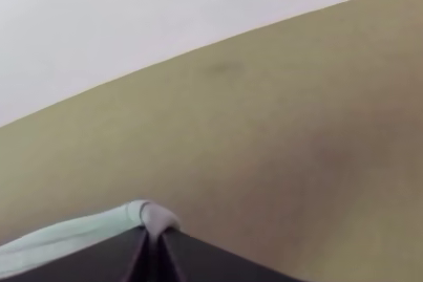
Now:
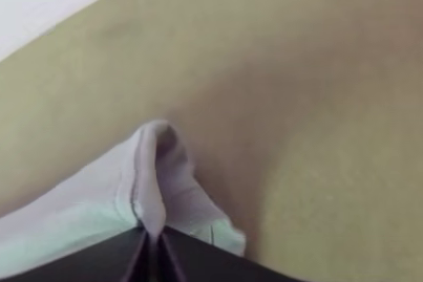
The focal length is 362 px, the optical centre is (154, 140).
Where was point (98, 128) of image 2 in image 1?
[197, 136]
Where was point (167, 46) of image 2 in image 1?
[263, 83]
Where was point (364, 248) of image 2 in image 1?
[412, 238]
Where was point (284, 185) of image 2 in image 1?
[350, 185]
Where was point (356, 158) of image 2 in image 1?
[406, 170]
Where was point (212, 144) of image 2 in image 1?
[294, 153]
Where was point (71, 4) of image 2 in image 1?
[182, 45]
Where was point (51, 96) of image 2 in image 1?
[157, 110]
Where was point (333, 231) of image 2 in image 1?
[387, 222]
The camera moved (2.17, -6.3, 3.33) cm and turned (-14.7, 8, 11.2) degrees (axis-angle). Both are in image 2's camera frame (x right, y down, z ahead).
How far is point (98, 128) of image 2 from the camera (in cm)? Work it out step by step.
Same point in image 1: (197, 136)
Lens distortion: small
Corrected for the turn = (197, 136) rotated by (14.7, -8, -11.2) degrees = (136, 38)
Parallax in y = 38 - 128 = -90 px
Pixels from centre = 38 - 140 = -102 px
Depth = (focal length × move down - pixels from centre × move ahead) / parallax = (362 × (-6.3) - (-102) × 3.33) / (-90) = (-2280.6 - (-339.66)) / (-90) = -1940.94 / (-90) = 21.6 cm
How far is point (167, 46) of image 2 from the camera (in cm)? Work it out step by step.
Same point in image 1: (263, 83)
Lens distortion: small
Corrected for the turn = (263, 83) rotated by (14.7, -8, -11.2) degrees = (193, -32)
Parallax in y = -32 - 46 = -78 px
Pixels from centre = -32 - 140 = -172 px
Depth = (focal length × move down - pixels from centre × move ahead) / parallax = (362 × (-6.3) - (-172) × 3.33) / (-78) = (-2280.6 - (-572.76)) / (-78) = -1707.84 / (-78) = 21.9 cm
